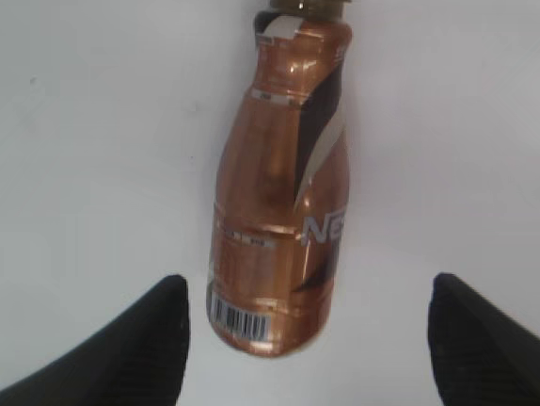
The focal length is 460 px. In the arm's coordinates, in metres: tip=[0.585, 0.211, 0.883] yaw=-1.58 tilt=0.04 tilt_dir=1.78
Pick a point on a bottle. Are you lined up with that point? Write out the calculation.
Bottle: at (283, 173)
Spot straight below the gripper: (315, 211)
Gap right in the image ≈ -0.012 m
Gap up in the image ≈ 0.015 m
Image right, in the arm's axes = (cos(yaw), sin(yaw)) = (cos(-1.58), sin(-1.58)) = (-0.009, -1.000)
Image up, in the arm's axes = (-sin(yaw), cos(yaw)) = (1.000, -0.009)
Move = gap right · image right + gap up · image up = -0.012 · (-0.009, -1.000) + 0.015 · (1.000, -0.009) = (0.015, 0.012) m
Target = tip + move = (0.585, 0.211) + (0.015, 0.012) = (0.600, 0.223) m
Length of the move = √(0.015² + 0.012²) = 0.019 m
Lined up (within 0.02 m)? 0.019 < 0.02, so yes
